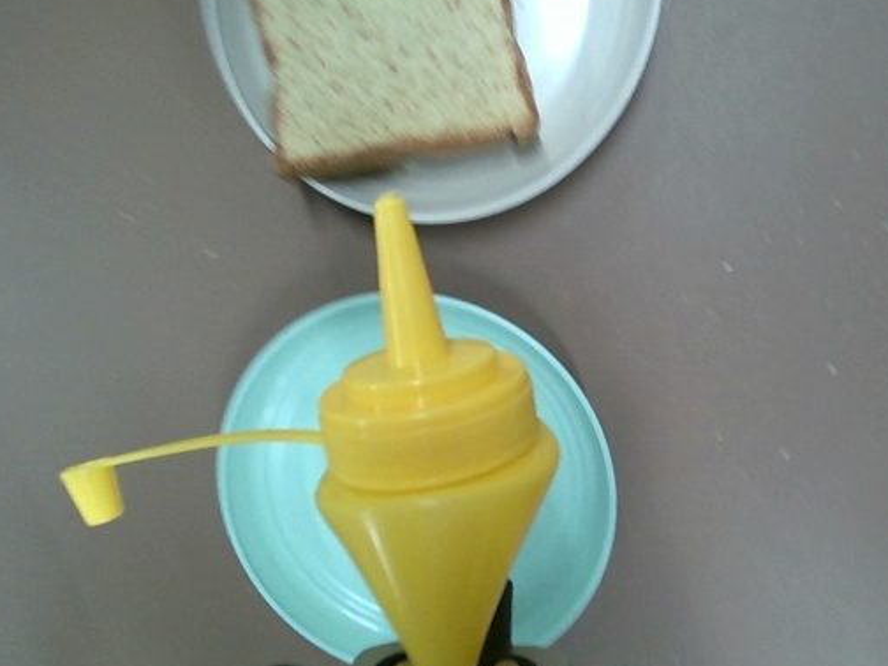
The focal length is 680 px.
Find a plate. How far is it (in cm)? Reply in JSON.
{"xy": [585, 2], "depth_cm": 29.9}
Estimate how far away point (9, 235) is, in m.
0.362
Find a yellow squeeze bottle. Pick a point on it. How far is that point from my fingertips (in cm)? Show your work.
Where the fingertips would meet: at (477, 619), depth ≈ 16.4 cm
Yellow squeeze bottle: at (441, 451), depth ≈ 11.1 cm
Forward = object depth − fingertip depth = 11.1 − 16.4 = -5.3 cm
Right of the fingertips ≈ -0.2 cm
Down from the fingertips ≈ -4.7 cm
Straight-line distance = √(forward² + right² + down²) = √((-5.3)² + (-0.2)² + (-4.7)²) = 7.1 cm
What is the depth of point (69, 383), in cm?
37.3
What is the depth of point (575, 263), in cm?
32.6
